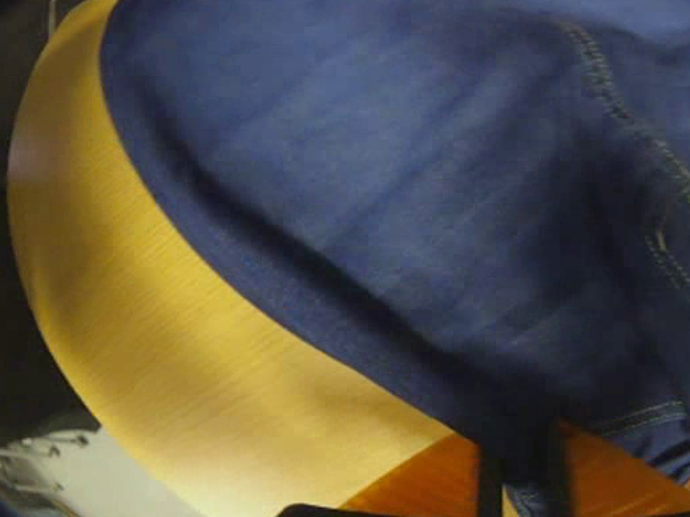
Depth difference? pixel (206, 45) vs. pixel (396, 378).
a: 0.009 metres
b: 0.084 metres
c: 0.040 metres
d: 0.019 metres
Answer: c
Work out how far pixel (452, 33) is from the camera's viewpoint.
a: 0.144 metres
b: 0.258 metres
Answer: a
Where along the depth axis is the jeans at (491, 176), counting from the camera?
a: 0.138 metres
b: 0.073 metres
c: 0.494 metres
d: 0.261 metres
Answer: a
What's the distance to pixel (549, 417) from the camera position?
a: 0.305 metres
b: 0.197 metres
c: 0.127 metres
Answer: c
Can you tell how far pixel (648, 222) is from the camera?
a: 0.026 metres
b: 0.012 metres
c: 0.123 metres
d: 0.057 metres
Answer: c
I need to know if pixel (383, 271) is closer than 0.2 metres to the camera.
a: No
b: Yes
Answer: b
